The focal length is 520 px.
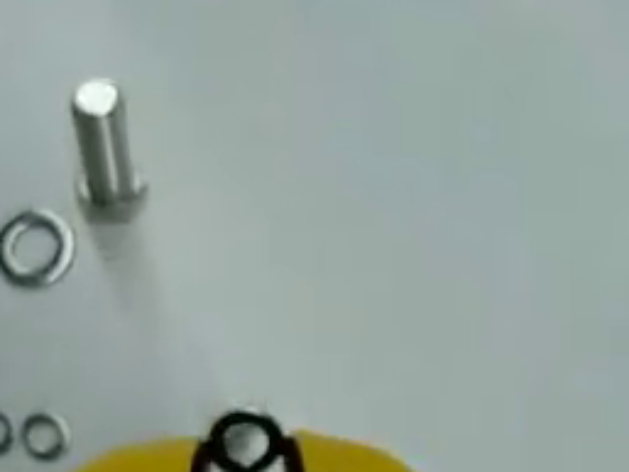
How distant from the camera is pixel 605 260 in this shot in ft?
0.916

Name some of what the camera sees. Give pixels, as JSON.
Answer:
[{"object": "small washer", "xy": [241, 448]}]

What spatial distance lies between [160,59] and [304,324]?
163mm

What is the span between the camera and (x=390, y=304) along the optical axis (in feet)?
0.755

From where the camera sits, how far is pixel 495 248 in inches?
10.23

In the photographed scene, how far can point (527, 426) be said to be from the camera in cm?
21.9

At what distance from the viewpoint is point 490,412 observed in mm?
218

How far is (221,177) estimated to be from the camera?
9.39 inches

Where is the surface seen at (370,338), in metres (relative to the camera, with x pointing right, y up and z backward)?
(0.025, -0.044, -0.221)

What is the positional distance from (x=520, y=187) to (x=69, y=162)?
0.243 meters

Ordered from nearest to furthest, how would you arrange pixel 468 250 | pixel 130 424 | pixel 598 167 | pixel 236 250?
pixel 130 424 → pixel 236 250 → pixel 468 250 → pixel 598 167

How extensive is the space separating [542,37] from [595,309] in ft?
0.748

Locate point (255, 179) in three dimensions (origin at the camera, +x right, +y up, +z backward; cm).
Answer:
(-2.7, 2.7, -24.3)

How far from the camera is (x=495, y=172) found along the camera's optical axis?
0.285 meters

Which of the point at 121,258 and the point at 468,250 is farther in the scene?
the point at 468,250

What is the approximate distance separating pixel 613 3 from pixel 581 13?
0.093 metres

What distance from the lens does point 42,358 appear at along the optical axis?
181mm

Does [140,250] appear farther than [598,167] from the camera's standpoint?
No
